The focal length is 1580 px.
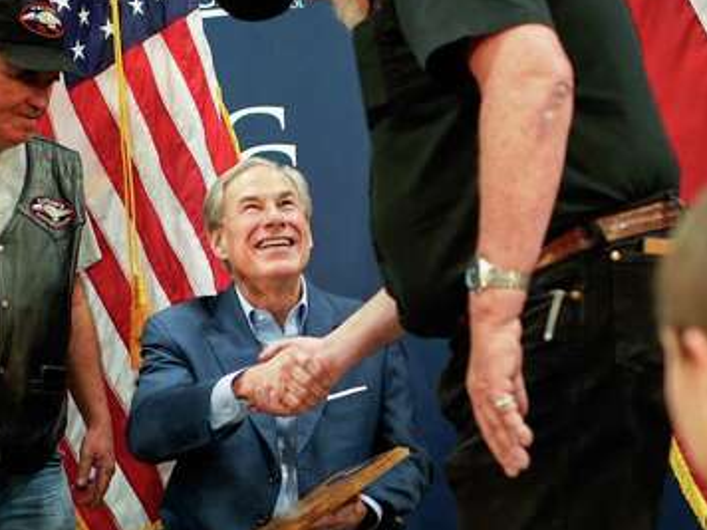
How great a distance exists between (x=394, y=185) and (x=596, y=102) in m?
0.31

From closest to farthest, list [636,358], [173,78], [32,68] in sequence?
1. [636,358]
2. [32,68]
3. [173,78]

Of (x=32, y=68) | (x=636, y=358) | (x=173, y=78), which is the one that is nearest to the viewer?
(x=636, y=358)

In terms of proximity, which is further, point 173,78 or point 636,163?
point 173,78

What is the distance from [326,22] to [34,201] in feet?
3.60

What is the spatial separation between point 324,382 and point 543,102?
0.77 metres

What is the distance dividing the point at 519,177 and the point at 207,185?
200 cm

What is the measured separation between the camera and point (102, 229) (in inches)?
157

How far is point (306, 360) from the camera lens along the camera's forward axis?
8.67 feet

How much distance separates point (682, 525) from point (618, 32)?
80.0 inches

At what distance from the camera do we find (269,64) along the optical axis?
4.25 metres

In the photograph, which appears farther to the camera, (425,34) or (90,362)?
(90,362)

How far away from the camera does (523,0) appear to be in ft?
7.01

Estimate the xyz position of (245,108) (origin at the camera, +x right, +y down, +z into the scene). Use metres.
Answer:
(-0.29, -0.42, 4.27)

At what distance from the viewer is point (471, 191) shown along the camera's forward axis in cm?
220

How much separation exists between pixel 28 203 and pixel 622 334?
1.78 metres

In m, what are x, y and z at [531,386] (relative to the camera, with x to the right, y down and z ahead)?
(0.24, 0.16, 2.11)

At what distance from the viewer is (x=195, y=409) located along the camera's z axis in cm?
344

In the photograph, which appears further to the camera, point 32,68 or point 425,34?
point 32,68

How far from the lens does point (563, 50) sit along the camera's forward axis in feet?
7.30

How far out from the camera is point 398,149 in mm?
2286

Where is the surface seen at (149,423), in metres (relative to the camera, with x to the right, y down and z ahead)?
(-0.46, 0.36, 3.51)

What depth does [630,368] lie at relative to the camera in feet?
6.82
